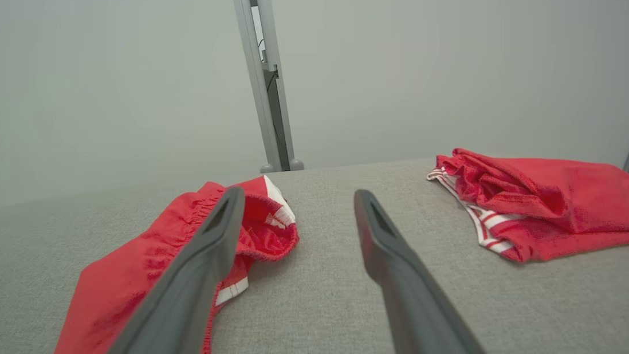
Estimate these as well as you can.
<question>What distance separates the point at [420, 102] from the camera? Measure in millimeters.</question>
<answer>approximately 730 millimeters</answer>
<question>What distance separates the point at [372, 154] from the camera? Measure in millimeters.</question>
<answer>approximately 797 millimeters</answer>
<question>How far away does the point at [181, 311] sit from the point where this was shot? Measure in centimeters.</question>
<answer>approximately 6.0 centimeters</answer>
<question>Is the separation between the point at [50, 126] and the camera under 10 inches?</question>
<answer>no</answer>
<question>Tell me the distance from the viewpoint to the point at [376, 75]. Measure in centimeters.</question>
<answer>approximately 70.2 centimeters</answer>
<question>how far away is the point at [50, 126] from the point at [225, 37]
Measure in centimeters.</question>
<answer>approximately 57.4 centimeters</answer>
